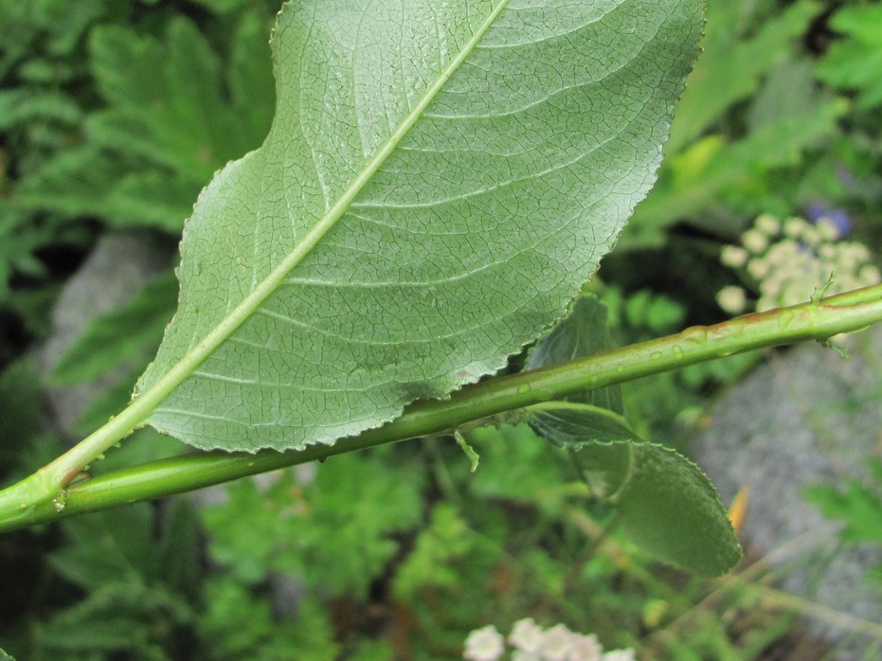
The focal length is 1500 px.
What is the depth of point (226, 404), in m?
0.416
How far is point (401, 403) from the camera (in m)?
0.412
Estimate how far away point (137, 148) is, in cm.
97.2
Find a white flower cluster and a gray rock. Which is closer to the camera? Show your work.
White flower cluster: at (795, 263), depth ≈ 79.0 cm
Gray rock: at (94, 302), depth ≈ 100.9 cm
Depths: 79.0 < 100.9
Closer: white flower cluster
